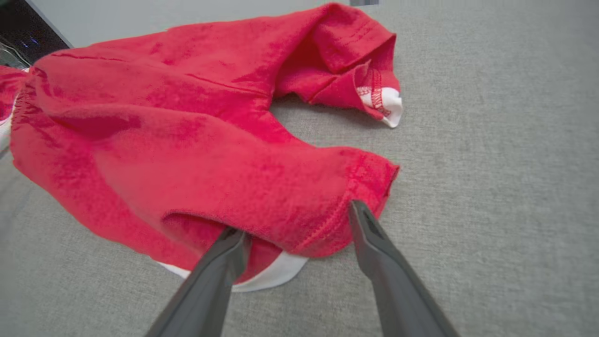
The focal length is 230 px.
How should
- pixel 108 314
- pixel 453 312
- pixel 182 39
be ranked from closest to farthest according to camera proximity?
pixel 453 312, pixel 108 314, pixel 182 39

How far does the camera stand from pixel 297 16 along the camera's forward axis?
144 millimetres

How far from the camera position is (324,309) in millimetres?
103

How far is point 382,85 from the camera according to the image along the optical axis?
5.69 inches

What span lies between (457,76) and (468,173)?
8.6 centimetres

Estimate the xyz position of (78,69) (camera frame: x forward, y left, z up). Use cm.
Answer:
(15.5, 15.6, 8.3)

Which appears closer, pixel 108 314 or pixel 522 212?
pixel 522 212

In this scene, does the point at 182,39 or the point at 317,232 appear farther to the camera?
the point at 182,39

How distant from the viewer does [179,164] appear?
11.8 cm

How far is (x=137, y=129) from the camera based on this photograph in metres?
0.14

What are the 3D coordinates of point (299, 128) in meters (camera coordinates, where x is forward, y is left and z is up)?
(0.162, 0.001, 0.041)

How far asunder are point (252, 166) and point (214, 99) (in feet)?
0.22

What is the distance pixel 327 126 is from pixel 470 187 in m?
0.09

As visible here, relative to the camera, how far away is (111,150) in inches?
5.77

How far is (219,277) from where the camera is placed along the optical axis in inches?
2.71

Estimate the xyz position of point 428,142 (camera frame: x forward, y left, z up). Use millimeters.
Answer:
(136, -76, 26)

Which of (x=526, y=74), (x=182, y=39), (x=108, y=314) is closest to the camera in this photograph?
(x=108, y=314)

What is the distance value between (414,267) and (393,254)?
40 millimetres

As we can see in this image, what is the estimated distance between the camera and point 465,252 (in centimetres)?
10.2

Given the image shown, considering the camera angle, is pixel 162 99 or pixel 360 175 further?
pixel 162 99

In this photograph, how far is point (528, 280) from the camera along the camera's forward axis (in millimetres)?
91

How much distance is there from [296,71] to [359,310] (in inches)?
5.83

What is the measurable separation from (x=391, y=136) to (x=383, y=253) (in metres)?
0.09
